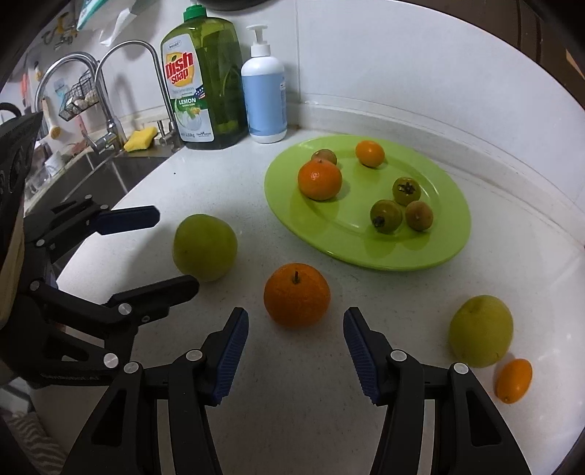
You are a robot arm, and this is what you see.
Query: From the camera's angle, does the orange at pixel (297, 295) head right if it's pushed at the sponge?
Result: No.
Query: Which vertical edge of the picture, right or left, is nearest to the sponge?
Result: Left.
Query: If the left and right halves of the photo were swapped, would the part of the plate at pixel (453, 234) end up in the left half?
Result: Yes.
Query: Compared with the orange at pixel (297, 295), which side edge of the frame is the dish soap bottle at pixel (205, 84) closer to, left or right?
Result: Left.
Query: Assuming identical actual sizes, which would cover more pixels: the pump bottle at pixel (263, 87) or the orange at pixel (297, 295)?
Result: The orange.
